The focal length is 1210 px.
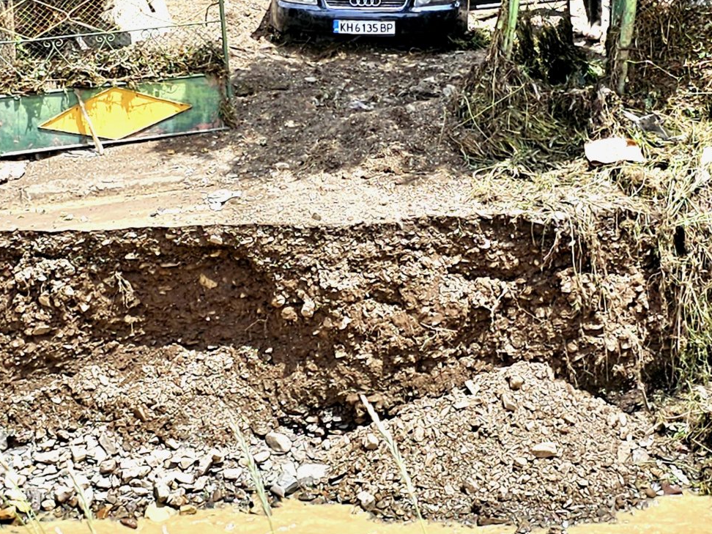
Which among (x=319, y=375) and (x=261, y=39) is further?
(x=261, y=39)

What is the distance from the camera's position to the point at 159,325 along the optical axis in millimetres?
8060

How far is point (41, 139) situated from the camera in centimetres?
923

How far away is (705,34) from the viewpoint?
8.59 metres

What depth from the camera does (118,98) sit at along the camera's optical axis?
9.29 metres

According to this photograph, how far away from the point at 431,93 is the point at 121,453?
12.4 ft

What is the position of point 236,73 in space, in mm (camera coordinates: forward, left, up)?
(10407, 1024, 1660)

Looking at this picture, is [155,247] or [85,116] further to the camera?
[85,116]

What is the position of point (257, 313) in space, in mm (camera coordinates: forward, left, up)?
(8002, 644, -301)

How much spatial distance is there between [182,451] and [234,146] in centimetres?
247

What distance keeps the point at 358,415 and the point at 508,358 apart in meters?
1.07

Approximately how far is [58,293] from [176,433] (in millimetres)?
1185

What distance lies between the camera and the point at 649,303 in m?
7.96

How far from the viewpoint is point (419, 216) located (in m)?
7.81

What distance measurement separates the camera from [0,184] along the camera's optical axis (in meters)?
8.85

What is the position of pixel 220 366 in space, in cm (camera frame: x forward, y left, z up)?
(808, 89, -66)

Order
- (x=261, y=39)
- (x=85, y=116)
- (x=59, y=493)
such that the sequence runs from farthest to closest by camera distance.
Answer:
(x=261, y=39) > (x=85, y=116) > (x=59, y=493)

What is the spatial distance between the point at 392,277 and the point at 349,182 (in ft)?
3.14

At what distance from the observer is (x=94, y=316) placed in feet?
26.3

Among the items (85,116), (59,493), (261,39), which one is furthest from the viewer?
(261,39)

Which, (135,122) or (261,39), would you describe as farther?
(261,39)

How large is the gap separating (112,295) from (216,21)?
436cm

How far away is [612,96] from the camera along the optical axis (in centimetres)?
864
